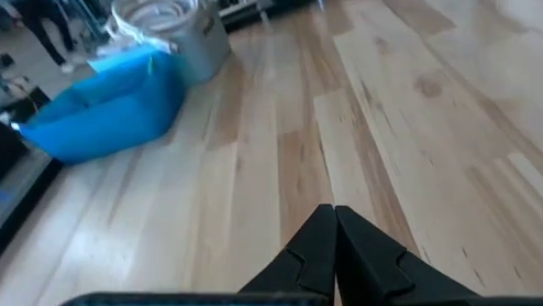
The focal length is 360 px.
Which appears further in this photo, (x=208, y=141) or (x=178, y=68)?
(x=178, y=68)

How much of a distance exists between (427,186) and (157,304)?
0.24 meters

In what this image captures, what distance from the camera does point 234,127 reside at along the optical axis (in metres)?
0.42

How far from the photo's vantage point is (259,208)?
0.973ft

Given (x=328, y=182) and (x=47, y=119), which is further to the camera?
(x=47, y=119)

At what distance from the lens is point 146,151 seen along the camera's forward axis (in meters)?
0.47

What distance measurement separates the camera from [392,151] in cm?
28.2

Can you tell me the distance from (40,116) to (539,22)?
2.030 ft

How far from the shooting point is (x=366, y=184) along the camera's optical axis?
268 mm

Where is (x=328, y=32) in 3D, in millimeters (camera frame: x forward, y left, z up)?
(525, -84, 177)

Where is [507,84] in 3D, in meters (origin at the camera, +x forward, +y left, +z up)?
(0.286, -0.201, 0.059)

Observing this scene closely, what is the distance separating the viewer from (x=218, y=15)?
0.60 metres

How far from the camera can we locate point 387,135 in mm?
299

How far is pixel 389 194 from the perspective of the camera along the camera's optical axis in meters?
0.25

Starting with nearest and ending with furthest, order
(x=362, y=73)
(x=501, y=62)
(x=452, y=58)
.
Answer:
(x=501, y=62)
(x=452, y=58)
(x=362, y=73)

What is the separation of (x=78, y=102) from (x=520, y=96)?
0.60 meters

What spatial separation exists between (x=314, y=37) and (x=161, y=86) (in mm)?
230

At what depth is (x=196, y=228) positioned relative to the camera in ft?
1.03

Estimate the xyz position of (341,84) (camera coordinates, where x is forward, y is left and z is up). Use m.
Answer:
(0.397, -0.079, 0.077)

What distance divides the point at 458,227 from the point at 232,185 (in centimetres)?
19.9

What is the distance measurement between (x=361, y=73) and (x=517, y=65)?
6.02 inches

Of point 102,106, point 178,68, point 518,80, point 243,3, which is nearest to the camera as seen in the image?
point 518,80

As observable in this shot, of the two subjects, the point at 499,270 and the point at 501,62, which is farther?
the point at 501,62
